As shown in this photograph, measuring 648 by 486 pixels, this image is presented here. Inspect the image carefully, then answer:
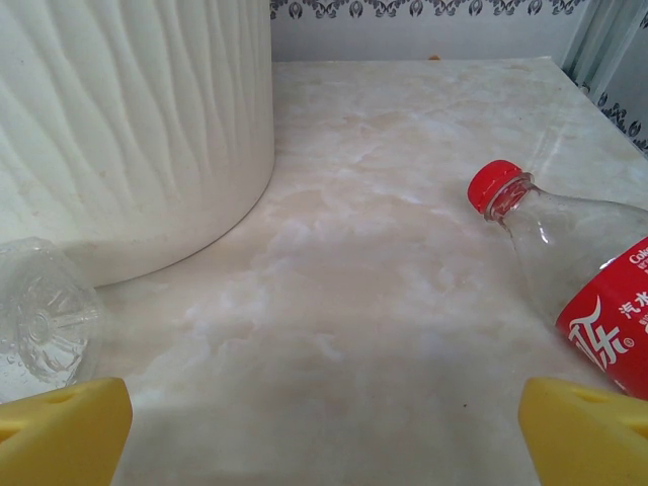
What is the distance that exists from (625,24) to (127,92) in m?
0.46

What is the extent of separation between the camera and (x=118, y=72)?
14.2 cm

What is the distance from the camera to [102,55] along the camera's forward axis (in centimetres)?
13.5

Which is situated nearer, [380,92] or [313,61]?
[380,92]

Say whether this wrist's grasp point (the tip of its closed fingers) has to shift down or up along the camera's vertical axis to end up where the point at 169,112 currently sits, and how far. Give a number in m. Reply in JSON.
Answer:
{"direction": "up", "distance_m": 0.091}

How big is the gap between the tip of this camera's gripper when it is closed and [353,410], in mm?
85

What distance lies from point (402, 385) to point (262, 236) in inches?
4.63

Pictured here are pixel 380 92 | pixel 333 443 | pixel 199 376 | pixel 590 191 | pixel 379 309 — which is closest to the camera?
pixel 333 443

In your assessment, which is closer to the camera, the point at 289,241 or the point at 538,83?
the point at 289,241

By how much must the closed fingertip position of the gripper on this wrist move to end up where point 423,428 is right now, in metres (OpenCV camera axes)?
(0.041, 0.040, 0.072)

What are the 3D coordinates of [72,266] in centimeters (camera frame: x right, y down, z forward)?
(-11.3, 0.9, 17.7)

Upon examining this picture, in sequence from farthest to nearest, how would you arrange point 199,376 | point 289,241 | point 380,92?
point 380,92
point 289,241
point 199,376

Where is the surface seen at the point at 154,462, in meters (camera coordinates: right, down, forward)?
(-0.068, 0.086, 0.157)

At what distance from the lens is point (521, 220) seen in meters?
0.20

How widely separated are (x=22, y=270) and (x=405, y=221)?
0.638 ft

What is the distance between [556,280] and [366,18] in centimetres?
33.2

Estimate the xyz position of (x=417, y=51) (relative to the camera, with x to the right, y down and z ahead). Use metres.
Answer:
(0.099, -0.207, 0.419)

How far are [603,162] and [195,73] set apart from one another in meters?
0.29

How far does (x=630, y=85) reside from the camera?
0.39m

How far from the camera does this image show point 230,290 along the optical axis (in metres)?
0.21

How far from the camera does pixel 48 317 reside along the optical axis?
0.514 ft

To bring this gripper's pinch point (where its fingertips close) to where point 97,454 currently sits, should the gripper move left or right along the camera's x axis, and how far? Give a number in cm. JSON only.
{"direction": "left", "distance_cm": 4.8}

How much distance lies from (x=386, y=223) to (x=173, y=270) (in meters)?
0.13

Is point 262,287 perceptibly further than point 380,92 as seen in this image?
No

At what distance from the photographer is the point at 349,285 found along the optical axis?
21.6cm

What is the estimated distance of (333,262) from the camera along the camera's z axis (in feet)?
0.74

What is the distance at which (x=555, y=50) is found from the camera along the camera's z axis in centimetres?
42.2
